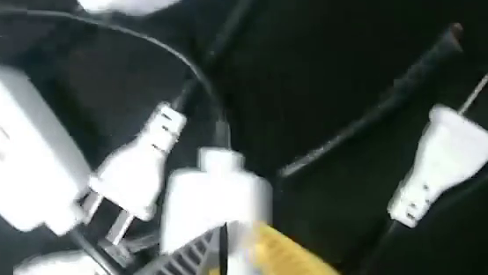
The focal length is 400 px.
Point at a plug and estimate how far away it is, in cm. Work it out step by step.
Position in the image: (455, 147)
Edge pixels: (425, 128), (466, 179)
Span in the image = √((466 − 425)² + (179 − 128)²) = 65 px
Actual span ≈ 2.0 cm
Distance = focal length × actual span ÷ span in the image = 400 × 2.0 ÷ 65 = 12.3 cm
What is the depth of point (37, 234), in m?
0.152
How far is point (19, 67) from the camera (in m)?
0.137
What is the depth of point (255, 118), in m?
0.136
